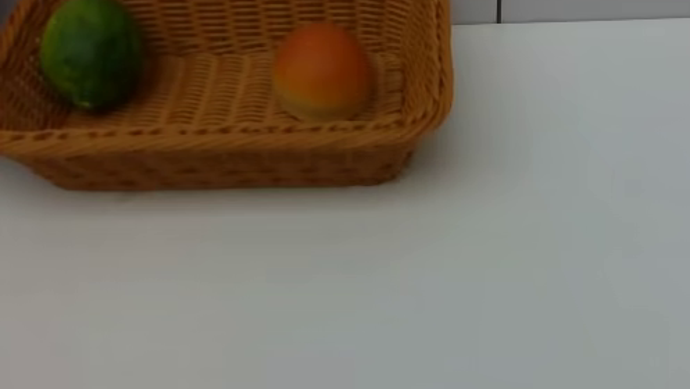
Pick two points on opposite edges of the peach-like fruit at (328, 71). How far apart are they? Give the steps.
True size ≈ 6.6 cm
Endpoints: (274, 71), (374, 71)
Size in the image = 374 − 274 = 100 px
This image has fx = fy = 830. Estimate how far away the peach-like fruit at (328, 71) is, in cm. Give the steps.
Distance from the camera = focal length × true size ÷ size in the image = 830 × 6.6 ÷ 100 = 54.8 cm
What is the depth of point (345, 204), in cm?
53.2
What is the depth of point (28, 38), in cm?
56.6
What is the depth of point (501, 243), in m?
0.504
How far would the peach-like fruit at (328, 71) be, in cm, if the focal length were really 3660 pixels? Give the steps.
Distance from the camera = focal length × true size ÷ size in the image = 3660 × 6.6 ÷ 100 = 241.6 cm
